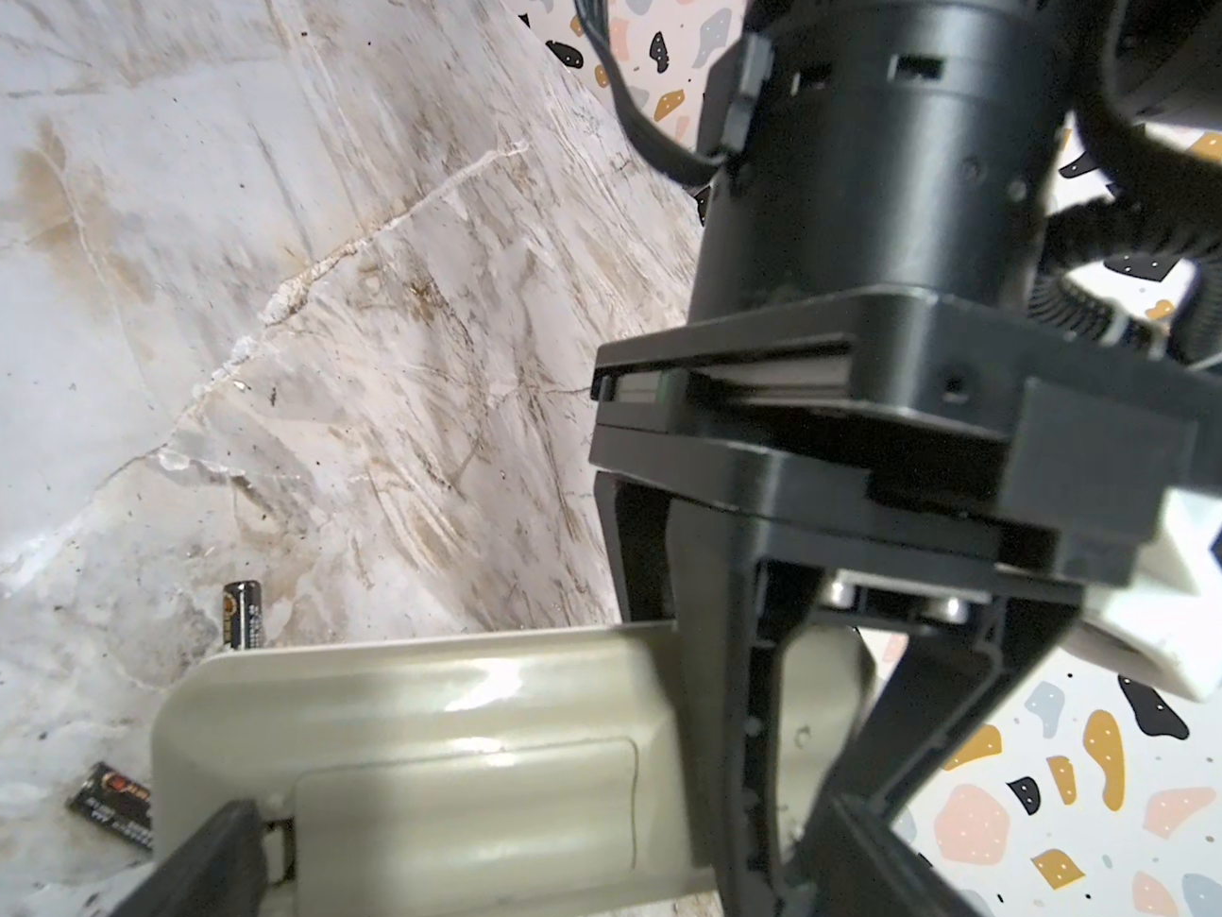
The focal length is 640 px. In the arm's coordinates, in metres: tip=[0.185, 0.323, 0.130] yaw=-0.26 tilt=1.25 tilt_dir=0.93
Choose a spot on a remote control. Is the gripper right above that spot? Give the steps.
Remote control: at (467, 772)
Where the gripper would land: (479, 841)
Gap right in the image ≈ -0.005 m
Gap up in the image ≈ 0.009 m
Image right, in the arm's axes = (cos(yaw), sin(yaw)) = (cos(-0.26), sin(-0.26)) = (0.966, -0.257)
Image up, in the arm's axes = (-sin(yaw), cos(yaw)) = (0.257, 0.966)
Move = gap right · image right + gap up · image up = -0.005 · (0.966, -0.257) + 0.009 · (0.257, 0.966) = (-0.003, 0.010) m
Target = tip + move = (0.185, 0.323) + (-0.003, 0.010) = (0.182, 0.333) m
Distance to move = √((-0.003)² + 0.010²) = 0.010 m
Lined up (within 0.02 m)? 0.010 < 0.02, so yes
